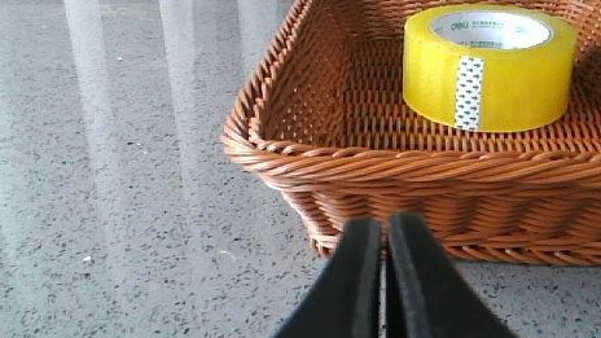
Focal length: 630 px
<question>How wide should I open the fingers to get around the tape? No need to be exact. Don't use digits.</question>
<answer>eleven centimetres</answer>
<question>What depth does the camera see the tape at? No need to be exact. Don't use digits.</question>
<answer>thirty-seven centimetres</answer>
